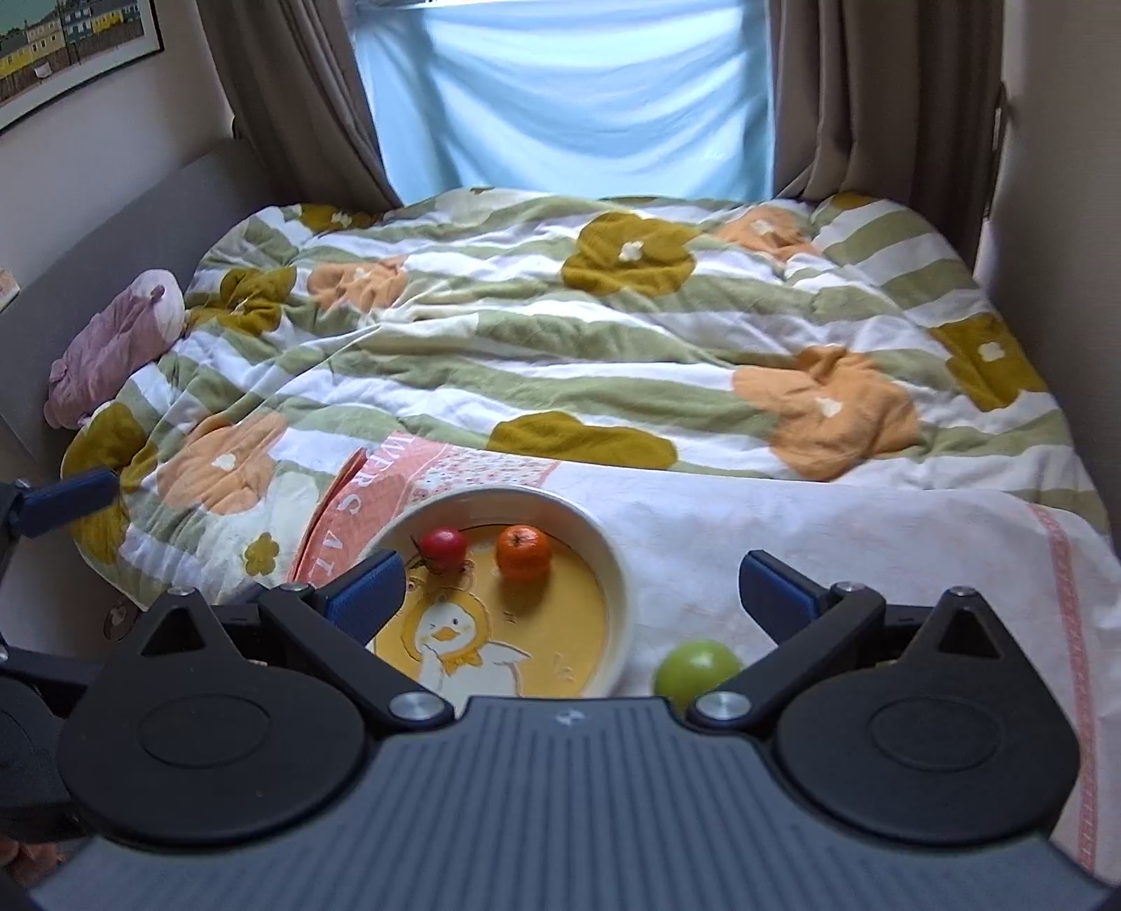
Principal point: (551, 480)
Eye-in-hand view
> Determine the 3D coordinates of the green apple in the camera frame, defined as x right, y down, z forward, and express them in metres.
[0.070, 0.129, 0.255]
